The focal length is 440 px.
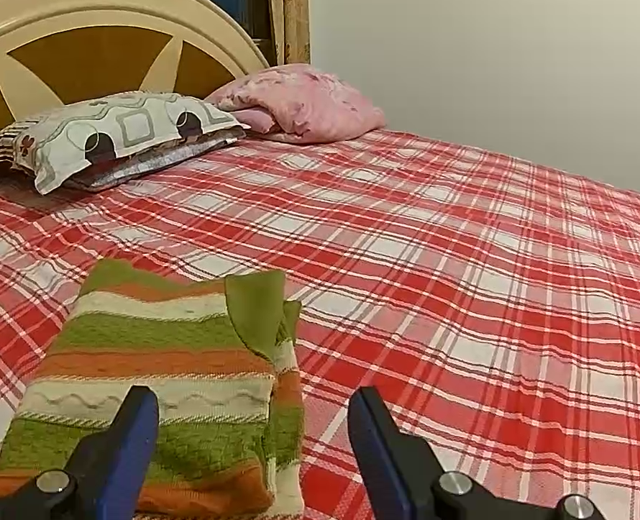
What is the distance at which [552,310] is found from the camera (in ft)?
1.743

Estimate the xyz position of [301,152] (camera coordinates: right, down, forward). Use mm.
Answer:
(-42, -276, 1105)

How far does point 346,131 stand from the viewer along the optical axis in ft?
4.259

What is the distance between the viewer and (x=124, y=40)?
105.3cm

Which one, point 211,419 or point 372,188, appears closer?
point 211,419

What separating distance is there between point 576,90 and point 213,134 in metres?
1.818

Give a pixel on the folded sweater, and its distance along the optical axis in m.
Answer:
(167, 361), 0.304 m

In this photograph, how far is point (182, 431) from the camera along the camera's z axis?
25.1 cm

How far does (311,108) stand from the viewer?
4.034ft

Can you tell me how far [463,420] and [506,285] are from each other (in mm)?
281

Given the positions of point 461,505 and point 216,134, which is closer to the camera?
point 461,505

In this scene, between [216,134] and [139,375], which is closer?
[139,375]

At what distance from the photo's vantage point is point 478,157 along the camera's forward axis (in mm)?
1285

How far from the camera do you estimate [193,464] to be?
0.236 meters

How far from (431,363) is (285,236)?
31.2 cm

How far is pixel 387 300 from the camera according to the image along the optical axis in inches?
20.28

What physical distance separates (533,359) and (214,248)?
43.5 cm

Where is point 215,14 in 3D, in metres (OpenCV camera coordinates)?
(-0.336, -0.870, 1.347)
